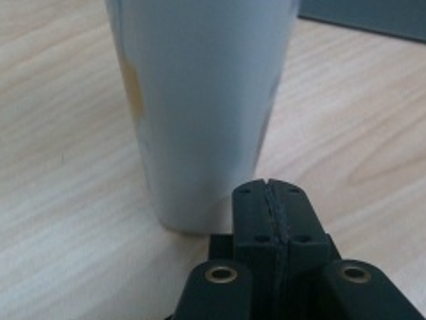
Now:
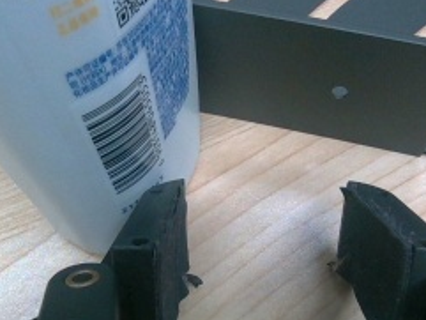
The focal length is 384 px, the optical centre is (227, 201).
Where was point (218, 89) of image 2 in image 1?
out of view
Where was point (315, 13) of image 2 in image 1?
out of view
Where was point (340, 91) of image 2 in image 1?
out of view
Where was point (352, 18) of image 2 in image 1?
out of view
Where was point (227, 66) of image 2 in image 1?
out of view
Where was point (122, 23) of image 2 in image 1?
out of view
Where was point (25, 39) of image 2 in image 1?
out of view
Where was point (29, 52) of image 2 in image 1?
out of view
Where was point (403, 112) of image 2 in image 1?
out of view
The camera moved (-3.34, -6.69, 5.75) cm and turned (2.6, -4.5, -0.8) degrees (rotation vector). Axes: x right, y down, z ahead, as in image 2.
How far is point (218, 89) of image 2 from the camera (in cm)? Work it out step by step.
In image 1: out of view, so can't triangulate
Depth ≈ 12.4 cm
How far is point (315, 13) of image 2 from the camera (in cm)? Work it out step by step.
In image 1: out of view, so can't triangulate
Depth ≈ 16.0 cm
